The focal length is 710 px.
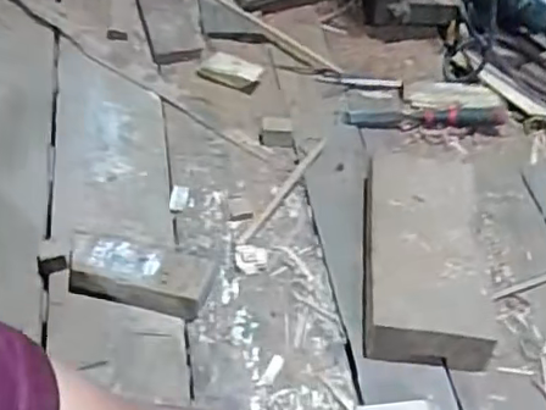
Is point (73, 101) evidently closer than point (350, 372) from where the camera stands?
No

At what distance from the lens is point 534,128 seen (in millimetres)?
1050

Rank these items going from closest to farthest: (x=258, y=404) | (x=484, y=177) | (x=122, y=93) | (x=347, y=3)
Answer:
(x=258, y=404), (x=484, y=177), (x=122, y=93), (x=347, y=3)

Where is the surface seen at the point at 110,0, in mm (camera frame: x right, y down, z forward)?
(-273, -343, 1215)

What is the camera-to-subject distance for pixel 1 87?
1104 mm

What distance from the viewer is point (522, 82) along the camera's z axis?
1176 millimetres

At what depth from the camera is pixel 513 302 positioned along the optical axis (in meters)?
0.855

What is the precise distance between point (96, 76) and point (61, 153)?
156mm

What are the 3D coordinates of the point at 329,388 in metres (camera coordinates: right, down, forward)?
(0.061, 0.198, 0.769)

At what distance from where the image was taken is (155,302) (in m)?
0.819

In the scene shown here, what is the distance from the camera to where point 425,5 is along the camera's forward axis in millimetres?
1174

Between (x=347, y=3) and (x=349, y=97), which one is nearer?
(x=349, y=97)

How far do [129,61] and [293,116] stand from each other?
292 mm

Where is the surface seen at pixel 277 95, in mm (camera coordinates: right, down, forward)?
(6, -161, 1055)

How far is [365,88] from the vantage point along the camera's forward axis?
1.102 metres

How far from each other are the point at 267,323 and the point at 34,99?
0.525 meters

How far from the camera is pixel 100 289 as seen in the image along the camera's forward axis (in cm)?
82.4

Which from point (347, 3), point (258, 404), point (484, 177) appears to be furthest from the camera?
point (347, 3)

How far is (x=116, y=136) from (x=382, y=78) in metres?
0.417

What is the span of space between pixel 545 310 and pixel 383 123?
1.169 ft

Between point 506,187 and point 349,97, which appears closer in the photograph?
point 506,187

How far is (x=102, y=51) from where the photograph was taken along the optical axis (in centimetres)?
113.8

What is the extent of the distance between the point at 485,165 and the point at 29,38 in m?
0.738
